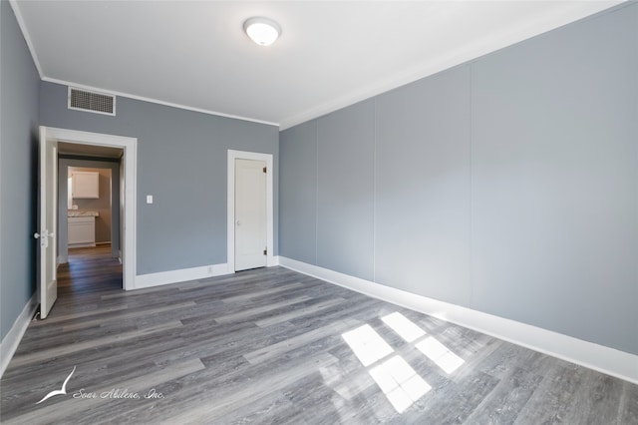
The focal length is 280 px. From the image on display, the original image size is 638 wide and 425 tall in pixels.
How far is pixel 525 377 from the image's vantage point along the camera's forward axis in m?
2.10

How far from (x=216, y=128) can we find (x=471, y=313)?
4617mm

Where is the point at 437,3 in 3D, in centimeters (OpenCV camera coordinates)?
(93, -164, 224)

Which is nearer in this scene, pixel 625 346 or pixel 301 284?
pixel 625 346

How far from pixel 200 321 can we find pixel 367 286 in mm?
2167

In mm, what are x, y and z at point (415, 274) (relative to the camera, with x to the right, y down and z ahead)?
(1156, 749, 3418)

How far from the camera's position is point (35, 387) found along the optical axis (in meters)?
1.95

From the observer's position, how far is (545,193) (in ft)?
7.99

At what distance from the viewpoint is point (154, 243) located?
4344 millimetres

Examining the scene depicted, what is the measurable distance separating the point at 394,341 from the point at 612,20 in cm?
307

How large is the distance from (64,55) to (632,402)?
5.65m

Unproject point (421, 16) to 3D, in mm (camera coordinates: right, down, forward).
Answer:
(860, -1648, 2393)

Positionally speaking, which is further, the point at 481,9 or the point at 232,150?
the point at 232,150

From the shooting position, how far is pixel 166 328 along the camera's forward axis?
2.89m

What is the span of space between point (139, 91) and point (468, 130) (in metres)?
4.26

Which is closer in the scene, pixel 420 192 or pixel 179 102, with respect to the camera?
pixel 420 192

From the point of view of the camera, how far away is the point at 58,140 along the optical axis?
3652 mm

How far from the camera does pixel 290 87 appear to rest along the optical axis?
12.6ft

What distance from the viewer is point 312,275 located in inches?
194

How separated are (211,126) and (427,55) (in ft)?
11.5

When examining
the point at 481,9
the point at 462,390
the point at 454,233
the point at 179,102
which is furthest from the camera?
the point at 179,102

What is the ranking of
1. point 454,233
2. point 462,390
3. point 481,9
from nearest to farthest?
point 462,390 → point 481,9 → point 454,233

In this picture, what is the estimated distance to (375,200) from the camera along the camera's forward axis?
3.87 meters
